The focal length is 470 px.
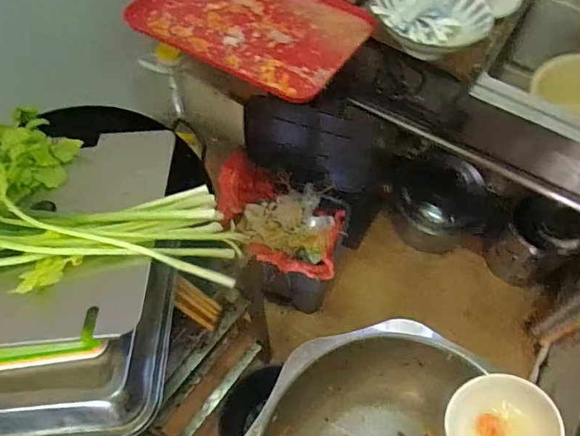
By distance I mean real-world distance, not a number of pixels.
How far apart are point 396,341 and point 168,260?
336 millimetres

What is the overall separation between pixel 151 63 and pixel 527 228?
46.68 inches

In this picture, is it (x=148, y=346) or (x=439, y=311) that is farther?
(x=439, y=311)

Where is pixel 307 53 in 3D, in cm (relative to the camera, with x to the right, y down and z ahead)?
(3.0, -27.4, 77.2)

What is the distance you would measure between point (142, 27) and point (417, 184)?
1.028 m

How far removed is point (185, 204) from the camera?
583 millimetres

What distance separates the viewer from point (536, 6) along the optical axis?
1.000 m

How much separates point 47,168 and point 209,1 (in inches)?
16.16

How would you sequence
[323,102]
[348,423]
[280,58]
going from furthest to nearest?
[323,102] > [280,58] > [348,423]

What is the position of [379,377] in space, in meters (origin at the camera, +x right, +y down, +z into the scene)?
(0.128, 0.225, 0.658)

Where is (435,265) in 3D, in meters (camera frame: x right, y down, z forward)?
(0.482, 0.156, 1.508)

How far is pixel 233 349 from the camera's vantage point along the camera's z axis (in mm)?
1217

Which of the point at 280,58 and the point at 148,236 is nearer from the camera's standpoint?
the point at 148,236

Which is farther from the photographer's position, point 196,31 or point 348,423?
point 196,31

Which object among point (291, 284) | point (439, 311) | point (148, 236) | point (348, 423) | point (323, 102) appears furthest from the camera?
point (439, 311)

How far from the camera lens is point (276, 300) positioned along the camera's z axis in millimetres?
1239

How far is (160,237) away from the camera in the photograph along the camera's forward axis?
0.565 m

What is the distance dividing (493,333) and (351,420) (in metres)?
0.911

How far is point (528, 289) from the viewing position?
4.501 ft

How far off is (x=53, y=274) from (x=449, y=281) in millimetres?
1214

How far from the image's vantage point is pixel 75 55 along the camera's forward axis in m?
1.129

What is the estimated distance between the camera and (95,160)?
67.8 cm

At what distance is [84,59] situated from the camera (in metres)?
1.145
